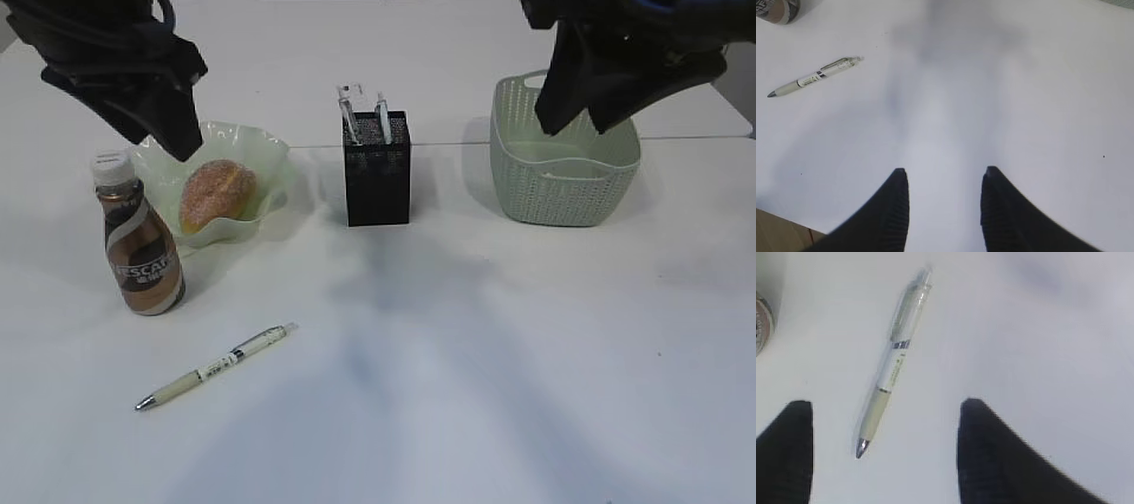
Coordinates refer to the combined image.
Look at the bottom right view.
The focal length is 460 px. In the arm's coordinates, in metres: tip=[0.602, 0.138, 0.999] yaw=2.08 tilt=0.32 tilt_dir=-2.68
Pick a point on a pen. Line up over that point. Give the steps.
Pen: pixel (894, 364)
Spot straight below the gripper: (877, 338)
Error right in the picture ≈ 0.012 m
Error up in the picture ≈ -0.017 m
Picture right, in the arm's axes = (cos(yaw), sin(yaw)) = (cos(2.08), sin(2.08)) = (-0.487, 0.873)
Picture up, in the arm's axes = (-sin(yaw), cos(yaw)) = (-0.873, -0.487)
Move = error right × picture right + error up × picture up = 0.012 × (-0.487, 0.873) + (-0.017) × (-0.873, -0.487) = (0.009, 0.019) m
New position = tip + move = (0.602, 0.138) + (0.009, 0.019) = (0.611, 0.157) m
Distance to move = √(0.009² + 0.019²) = 0.021 m
Already lined up (within 0.02 m)? 0.021 ≥ 0.02, so no
